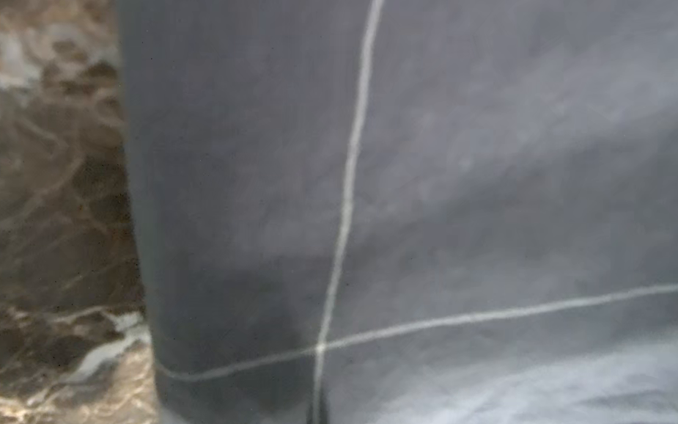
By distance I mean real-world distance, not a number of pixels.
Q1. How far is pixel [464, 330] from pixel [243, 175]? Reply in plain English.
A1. In the real scene, pixel [464, 330] and pixel [243, 175] are separated by 5.7 cm, point to point.

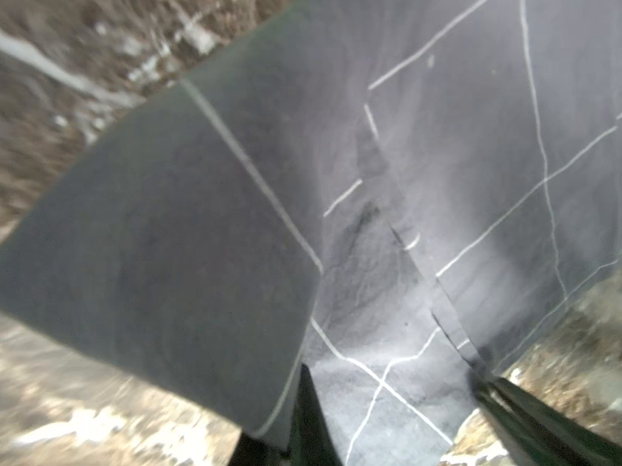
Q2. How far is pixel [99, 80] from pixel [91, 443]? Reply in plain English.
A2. In the real scene, pixel [99, 80] and pixel [91, 443] are separated by 12.1 cm, point to point.

